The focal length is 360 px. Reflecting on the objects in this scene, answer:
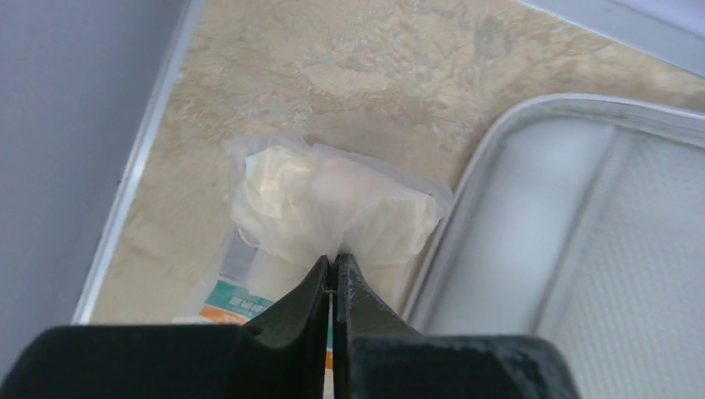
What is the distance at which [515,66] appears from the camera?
7.77 inches

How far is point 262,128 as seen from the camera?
192 mm

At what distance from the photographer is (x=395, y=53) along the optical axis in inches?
7.65

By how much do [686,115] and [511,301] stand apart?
0.380ft

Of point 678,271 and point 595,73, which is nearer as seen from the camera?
point 678,271

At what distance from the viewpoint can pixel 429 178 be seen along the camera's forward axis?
19.6 centimetres

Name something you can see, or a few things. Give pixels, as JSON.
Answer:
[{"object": "clear-wrapped pale packet", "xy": [332, 204]}]

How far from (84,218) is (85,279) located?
3.4cm

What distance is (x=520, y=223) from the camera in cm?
17.4

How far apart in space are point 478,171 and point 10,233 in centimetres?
22.8

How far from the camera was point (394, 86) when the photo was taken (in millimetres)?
195

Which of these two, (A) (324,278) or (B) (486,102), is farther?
(B) (486,102)

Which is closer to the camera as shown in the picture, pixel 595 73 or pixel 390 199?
pixel 390 199

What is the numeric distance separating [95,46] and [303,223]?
13.6 cm

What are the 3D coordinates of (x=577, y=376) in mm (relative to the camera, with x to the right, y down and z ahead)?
(101, 80, 162)

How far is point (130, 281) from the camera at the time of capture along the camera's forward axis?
191 millimetres

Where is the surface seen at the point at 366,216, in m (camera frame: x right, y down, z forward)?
(0.003, 0.005, 0.140)

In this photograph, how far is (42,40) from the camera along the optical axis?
15.0 centimetres
